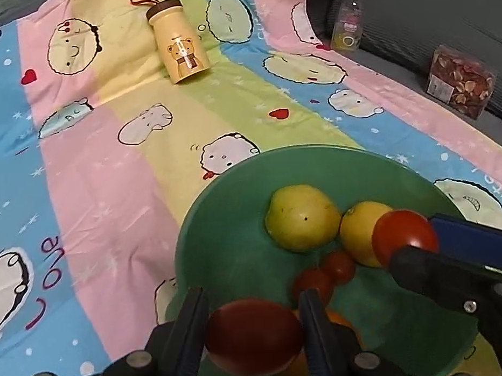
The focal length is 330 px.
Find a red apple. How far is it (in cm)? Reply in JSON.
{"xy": [254, 337], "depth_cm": 9.8}
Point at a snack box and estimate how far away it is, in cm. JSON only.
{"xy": [461, 81], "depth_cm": 47.5}
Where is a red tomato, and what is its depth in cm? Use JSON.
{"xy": [405, 234], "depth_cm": 13.5}
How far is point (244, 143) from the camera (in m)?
0.379
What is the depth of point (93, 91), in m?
0.472
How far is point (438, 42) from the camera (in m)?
0.521
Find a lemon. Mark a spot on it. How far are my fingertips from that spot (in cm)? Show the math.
Where the fingertips would meet: pixel (257, 301), depth ≈ 13.1 cm
Lemon: pixel (359, 229), depth ≈ 25.2 cm
Forward = object depth - fingertip depth = 25.2 - 13.1 = 12.1 cm
Right of the fingertips ≈ 8.0 cm
Down from the fingertips ≈ -2.3 cm
Straight-line distance = sqrt(forward^2 + right^2 + down^2) = sqrt(12.1^2 + 8.0^2 + (-2.3)^2) = 14.7 cm
